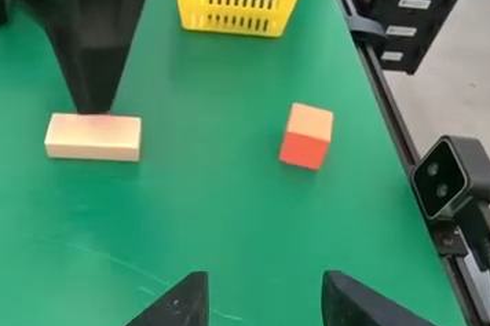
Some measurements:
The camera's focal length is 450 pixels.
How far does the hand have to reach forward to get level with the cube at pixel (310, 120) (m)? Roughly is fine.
0.21 metres

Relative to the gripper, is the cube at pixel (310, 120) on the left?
no

